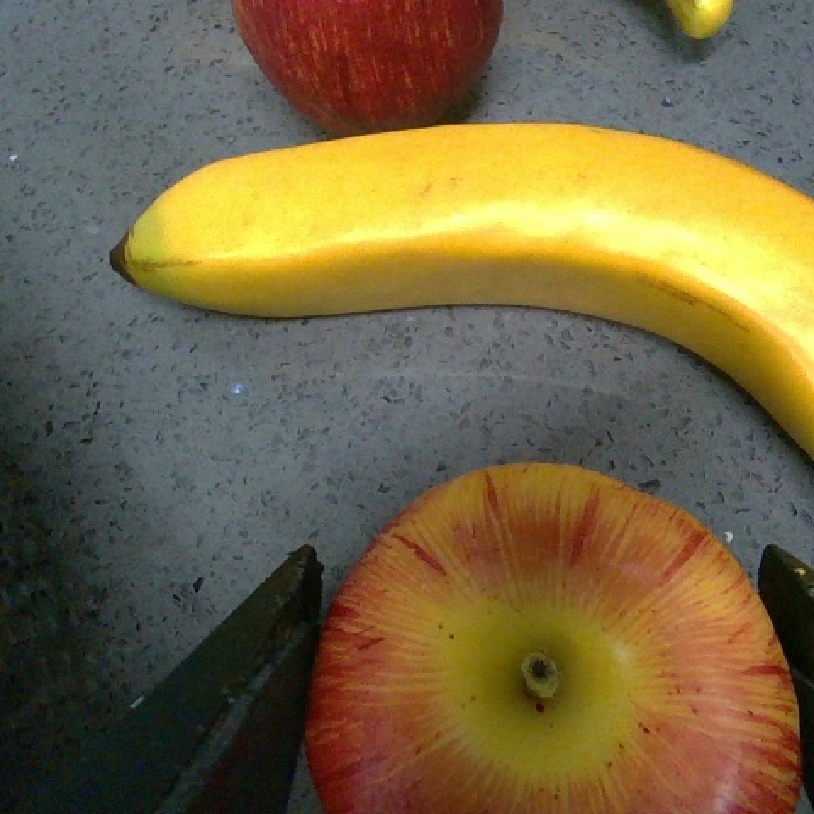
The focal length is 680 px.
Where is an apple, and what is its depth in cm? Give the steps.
Position in the image: (543, 643)
Endpoints: (321, 638), (775, 638)
Span in the image = 775 - 321 = 454 px
True span ≈ 5.4 cm
Distance = focal length × true span / span in the image = 680 × 5.4 / 454 = 8.1 cm
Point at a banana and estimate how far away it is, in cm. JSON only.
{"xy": [660, 236], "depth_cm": 13.5}
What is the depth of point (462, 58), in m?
0.162
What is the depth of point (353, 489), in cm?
15.2
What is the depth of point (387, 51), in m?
0.152
